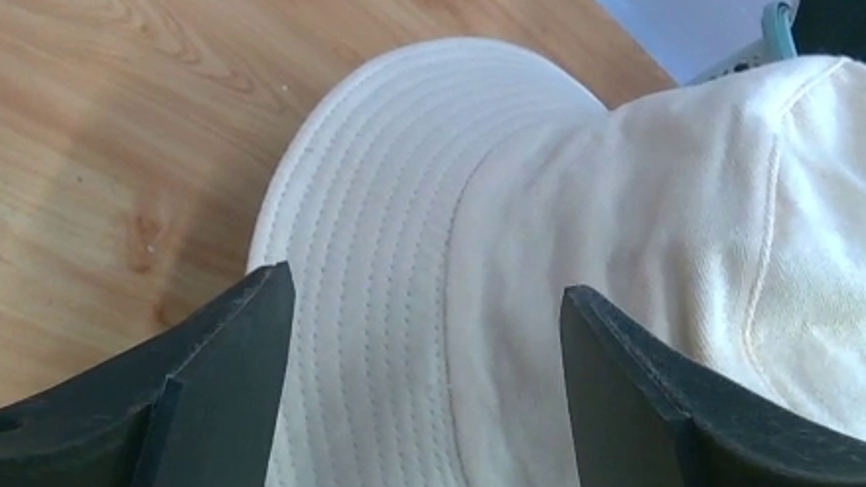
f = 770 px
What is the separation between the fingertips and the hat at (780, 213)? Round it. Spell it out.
Eight centimetres
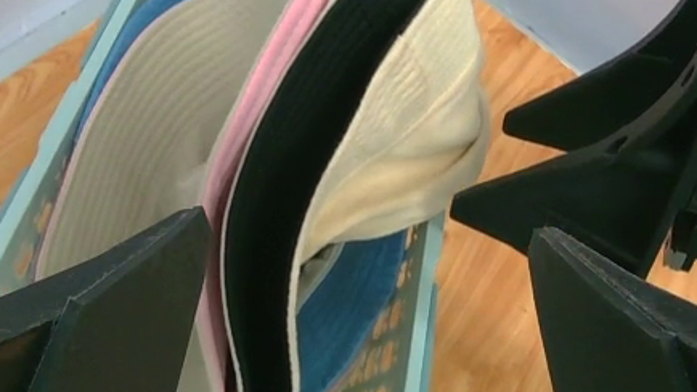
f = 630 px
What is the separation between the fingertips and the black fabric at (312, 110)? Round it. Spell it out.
Six centimetres
